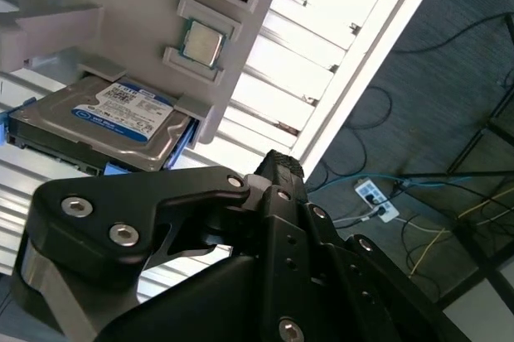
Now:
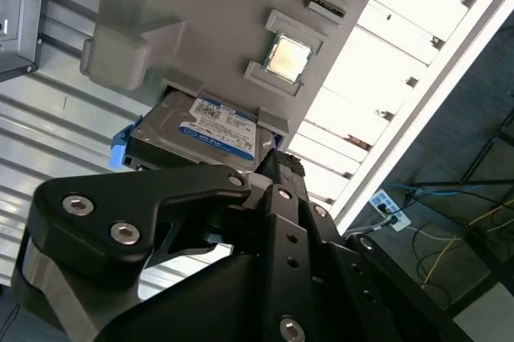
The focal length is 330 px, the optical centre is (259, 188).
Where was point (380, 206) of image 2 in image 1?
[367, 197]
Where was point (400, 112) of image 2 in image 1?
[324, 98]
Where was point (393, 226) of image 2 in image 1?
[381, 217]
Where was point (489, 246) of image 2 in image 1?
[479, 239]
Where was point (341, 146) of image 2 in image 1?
[270, 131]
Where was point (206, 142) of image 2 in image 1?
[97, 124]
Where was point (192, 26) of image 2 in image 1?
[110, 12]
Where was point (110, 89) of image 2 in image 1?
[41, 73]
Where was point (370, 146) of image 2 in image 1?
[299, 132]
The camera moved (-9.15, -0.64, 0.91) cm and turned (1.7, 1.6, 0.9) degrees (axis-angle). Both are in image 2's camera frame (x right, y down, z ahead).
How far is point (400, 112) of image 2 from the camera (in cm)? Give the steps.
Match in image 1: (324, 98)
Lens distortion: small
With the camera's turn undone = (324, 98) rotated by (-1.7, -1.6, -0.9) degrees = (313, 108)
Shift in x = 313 - 400 = -87 px
Pixels from centre = 313 - 259 = 54 px
Depth = (focal length * move right - pixels from centre * move ahead) / shift = (330 * (-9.15) - 54 * 0.91) / (-87) = (-3019.5 - 49.14) / (-87) = -3068.64 / (-87) = 35.3 cm
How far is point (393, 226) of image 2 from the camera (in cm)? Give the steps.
Match in image 1: (381, 217)
Lens distortion: small
With the camera's turn undone = (381, 217) rotated by (-1.7, -1.6, -0.9) degrees = (371, 225)
Shift in x = 371 - 393 = -22 px
Pixels from centre = 371 - 259 = 112 px
Depth = (focal length * move right - pixels from centre * move ahead) / shift = (330 * (-9.15) - 112 * 0.91) / (-22) = (-3019.5 - 101.92) / (-22) = -3121.42 / (-22) = 141.9 cm
